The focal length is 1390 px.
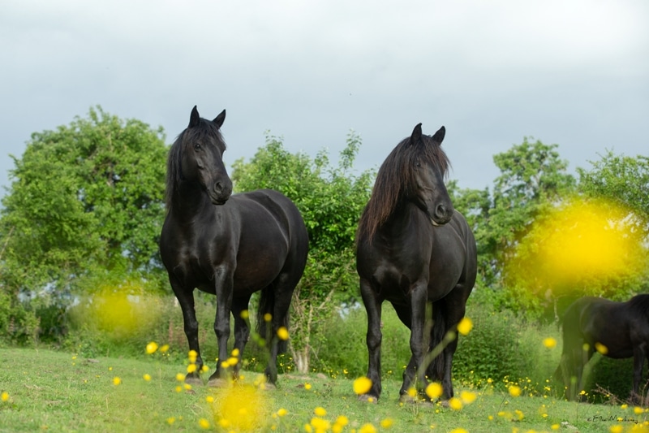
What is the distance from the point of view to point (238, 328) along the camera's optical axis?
57.2 feet

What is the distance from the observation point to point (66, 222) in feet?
170

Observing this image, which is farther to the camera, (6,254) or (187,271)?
(6,254)

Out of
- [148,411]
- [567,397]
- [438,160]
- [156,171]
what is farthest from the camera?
[156,171]

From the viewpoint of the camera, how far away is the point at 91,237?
182 ft

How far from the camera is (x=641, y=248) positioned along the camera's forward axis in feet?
201

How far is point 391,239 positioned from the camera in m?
14.4

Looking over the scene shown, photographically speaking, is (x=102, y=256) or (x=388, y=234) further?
(x=102, y=256)

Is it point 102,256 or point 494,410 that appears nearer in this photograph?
point 494,410

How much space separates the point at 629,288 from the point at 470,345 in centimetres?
4285

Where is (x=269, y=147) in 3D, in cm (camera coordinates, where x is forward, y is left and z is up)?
(3434, 136, 171)

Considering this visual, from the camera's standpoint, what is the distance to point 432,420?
457 inches

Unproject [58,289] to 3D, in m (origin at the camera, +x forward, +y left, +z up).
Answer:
(51.59, 9.91, -2.72)

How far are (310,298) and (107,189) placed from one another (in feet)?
134

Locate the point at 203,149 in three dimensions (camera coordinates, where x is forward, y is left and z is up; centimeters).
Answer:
(1421, 124, 69)

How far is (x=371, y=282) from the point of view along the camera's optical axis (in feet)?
48.0

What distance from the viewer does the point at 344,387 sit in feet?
65.7

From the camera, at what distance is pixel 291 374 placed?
26.2 metres

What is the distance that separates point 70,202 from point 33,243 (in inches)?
80.1

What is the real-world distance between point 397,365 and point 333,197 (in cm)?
623

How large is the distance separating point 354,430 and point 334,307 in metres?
26.3

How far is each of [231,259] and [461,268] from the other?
9.27ft

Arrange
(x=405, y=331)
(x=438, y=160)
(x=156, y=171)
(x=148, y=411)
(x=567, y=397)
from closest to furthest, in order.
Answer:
1. (x=148, y=411)
2. (x=438, y=160)
3. (x=567, y=397)
4. (x=405, y=331)
5. (x=156, y=171)
